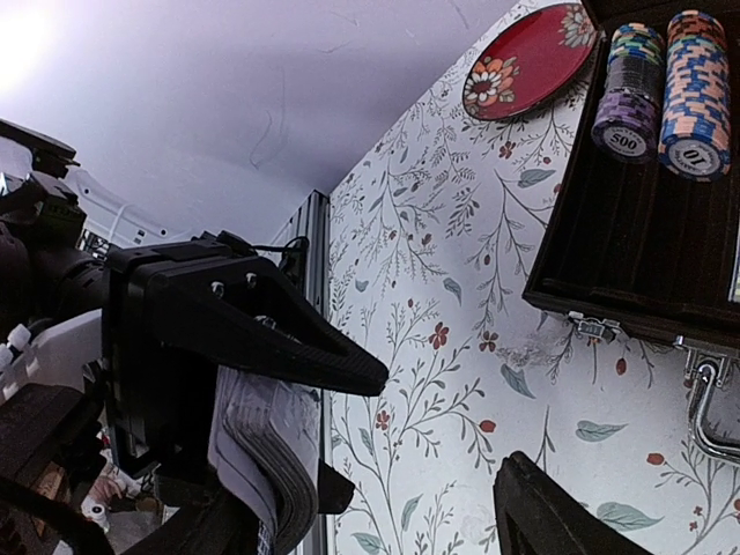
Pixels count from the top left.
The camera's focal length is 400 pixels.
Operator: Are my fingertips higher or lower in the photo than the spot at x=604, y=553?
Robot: The fingertips are higher in the photo.
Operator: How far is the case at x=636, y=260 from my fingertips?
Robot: Around 0.150 metres, I'd say.
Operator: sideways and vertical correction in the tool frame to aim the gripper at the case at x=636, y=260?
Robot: Go 0.123 metres to the right and 0.027 metres up.
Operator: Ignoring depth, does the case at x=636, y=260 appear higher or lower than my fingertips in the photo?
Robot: The case at x=636, y=260 is higher in the photo.
